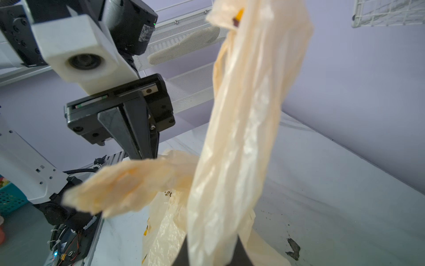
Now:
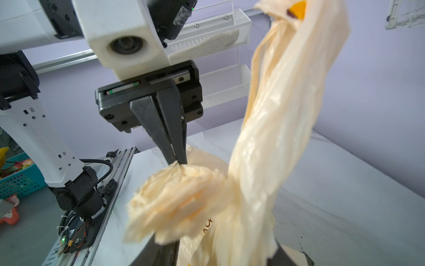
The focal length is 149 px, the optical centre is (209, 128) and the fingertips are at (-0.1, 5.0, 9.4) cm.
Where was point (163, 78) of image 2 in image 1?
[131, 90]
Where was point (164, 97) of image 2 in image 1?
[131, 107]
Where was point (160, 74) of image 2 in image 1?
[128, 87]
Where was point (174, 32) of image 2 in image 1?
[142, 47]
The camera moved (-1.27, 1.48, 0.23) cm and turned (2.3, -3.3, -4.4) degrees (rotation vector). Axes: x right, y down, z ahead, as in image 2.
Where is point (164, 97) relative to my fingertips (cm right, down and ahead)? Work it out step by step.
Match in image 1: (131, 107)
Lens distortion: small, but non-square pixels can throw off triangulation
Depth by eye ≈ 13.8 cm
Right of the camera ≈ -4.2 cm
Down from the camera ≈ -2.7 cm
From the fingertips = (right, down, depth) − fingertips = (-4.2, -2.7, 13.8) − (-0.1, 5.0, 9.4) = (-4.1, -7.7, 4.4) cm
Between the fingers? no
